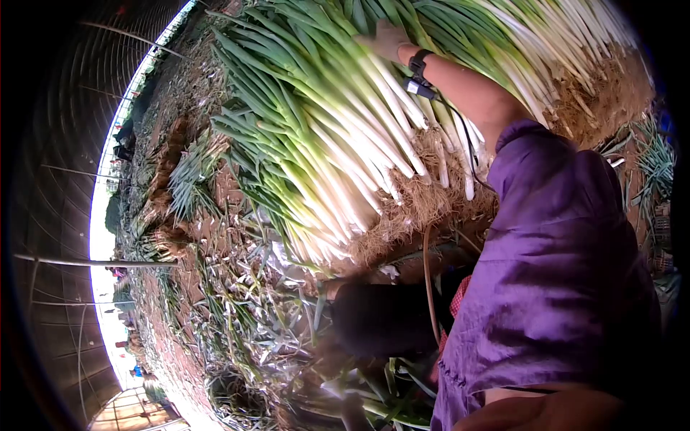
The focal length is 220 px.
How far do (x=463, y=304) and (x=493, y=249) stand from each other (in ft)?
0.309

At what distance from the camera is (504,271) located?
0.596 feet

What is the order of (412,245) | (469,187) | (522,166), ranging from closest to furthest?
(522,166) → (469,187) → (412,245)

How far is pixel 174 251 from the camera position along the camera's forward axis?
6.005 feet

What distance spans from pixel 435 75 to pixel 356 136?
0.272m

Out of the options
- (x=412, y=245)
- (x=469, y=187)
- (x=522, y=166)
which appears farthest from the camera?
(x=412, y=245)

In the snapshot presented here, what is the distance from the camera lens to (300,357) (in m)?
1.155

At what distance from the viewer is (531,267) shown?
14.1cm

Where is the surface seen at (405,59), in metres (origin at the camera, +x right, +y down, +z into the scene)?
(0.104, -0.299, 0.330)

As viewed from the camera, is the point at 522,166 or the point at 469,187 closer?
the point at 522,166

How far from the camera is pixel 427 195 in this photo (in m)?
0.499

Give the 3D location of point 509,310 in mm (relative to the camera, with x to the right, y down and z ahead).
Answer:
(155, 90, 160)

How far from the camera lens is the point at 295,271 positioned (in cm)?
116.4

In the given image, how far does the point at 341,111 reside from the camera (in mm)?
495

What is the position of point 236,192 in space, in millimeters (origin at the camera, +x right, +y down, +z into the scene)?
(-886, -192, 1557)

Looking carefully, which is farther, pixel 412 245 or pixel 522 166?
pixel 412 245

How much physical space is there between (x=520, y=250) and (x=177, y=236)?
2706 mm

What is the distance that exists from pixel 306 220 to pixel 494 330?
725 mm

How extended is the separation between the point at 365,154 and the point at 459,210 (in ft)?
1.235

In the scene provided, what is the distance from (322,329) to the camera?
3.492 feet

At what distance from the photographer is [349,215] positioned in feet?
2.027

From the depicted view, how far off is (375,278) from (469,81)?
32.35 inches
